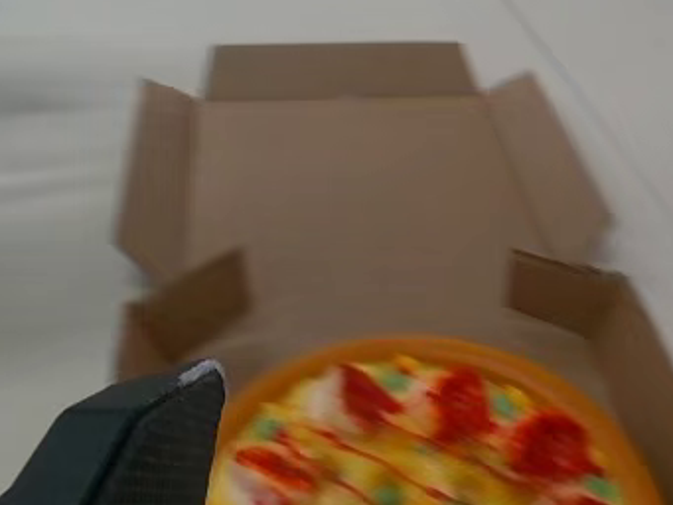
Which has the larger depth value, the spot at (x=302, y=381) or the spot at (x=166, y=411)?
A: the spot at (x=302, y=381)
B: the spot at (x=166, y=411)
A
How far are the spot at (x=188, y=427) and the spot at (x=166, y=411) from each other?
0.3 inches
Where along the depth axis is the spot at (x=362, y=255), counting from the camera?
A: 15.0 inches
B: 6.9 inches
A
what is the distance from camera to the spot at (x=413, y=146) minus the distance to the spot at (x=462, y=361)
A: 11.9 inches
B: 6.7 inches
B
